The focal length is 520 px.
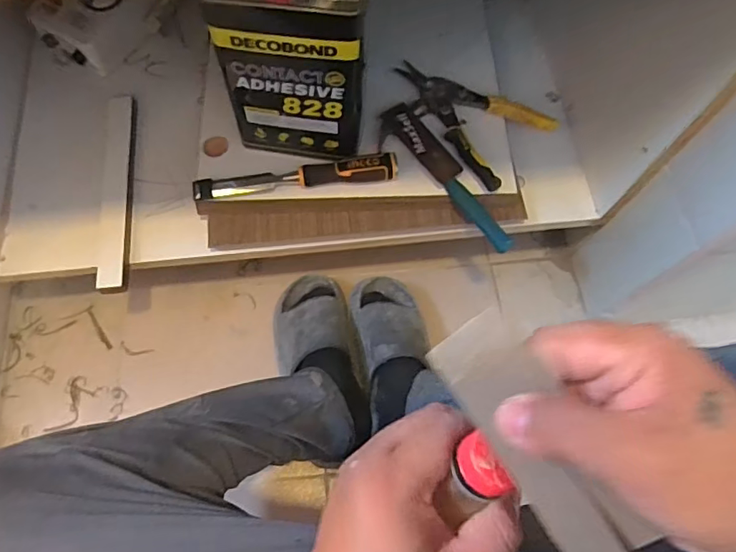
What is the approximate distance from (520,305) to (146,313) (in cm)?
61.4

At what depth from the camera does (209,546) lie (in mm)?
392

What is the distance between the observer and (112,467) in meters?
0.45

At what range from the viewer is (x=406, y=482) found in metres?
0.25

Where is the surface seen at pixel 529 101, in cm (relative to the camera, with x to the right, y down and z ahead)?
(26.3, -28.6, 87.5)

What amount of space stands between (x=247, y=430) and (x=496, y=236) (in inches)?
15.19

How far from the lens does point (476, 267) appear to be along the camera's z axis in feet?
2.96

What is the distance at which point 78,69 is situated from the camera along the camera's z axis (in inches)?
32.06

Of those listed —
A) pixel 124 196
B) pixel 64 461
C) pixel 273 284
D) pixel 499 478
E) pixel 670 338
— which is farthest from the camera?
pixel 273 284

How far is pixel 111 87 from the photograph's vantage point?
811 millimetres

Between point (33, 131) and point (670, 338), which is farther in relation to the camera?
point (33, 131)

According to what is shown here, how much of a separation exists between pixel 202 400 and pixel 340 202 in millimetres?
311

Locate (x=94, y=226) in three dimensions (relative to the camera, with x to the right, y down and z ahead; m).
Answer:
(-0.382, -0.069, 0.707)

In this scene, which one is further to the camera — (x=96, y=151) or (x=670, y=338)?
(x=96, y=151)

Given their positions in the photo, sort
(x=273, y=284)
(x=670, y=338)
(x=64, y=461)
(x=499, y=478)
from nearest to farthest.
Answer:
1. (x=670, y=338)
2. (x=499, y=478)
3. (x=64, y=461)
4. (x=273, y=284)

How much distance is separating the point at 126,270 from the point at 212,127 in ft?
0.81

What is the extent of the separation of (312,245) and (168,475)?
1.145 feet

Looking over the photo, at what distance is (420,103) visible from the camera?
75.8cm

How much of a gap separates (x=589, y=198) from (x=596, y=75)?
0.17 metres

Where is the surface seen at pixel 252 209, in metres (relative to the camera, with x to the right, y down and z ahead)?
(-0.161, -0.092, 0.717)

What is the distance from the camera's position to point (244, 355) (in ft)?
2.67

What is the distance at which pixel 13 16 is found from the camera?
2.602ft
